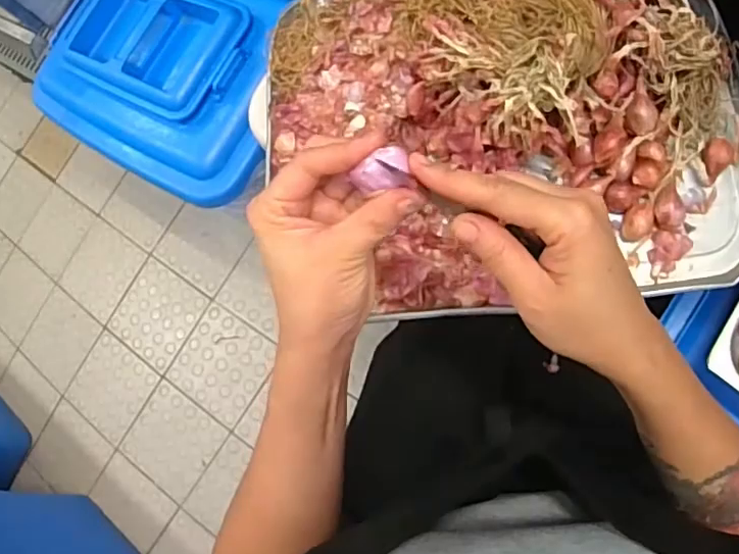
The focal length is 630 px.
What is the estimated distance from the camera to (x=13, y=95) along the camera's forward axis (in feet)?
5.478

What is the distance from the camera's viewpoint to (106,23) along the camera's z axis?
818mm

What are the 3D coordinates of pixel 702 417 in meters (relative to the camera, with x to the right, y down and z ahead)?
(0.190, 0.082, 0.315)

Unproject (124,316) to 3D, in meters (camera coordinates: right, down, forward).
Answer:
(-0.562, 0.098, 1.381)

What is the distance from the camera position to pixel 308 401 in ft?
1.168

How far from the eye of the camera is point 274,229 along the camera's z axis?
0.325 metres

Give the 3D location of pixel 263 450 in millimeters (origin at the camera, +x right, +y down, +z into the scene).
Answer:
(-63, 107, 373)

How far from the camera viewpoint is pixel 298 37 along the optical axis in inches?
23.54

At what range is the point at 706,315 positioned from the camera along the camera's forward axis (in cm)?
57.8

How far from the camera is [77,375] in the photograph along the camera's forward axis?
136.6cm

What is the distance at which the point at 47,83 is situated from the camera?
84.8 cm

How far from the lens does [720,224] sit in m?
0.485
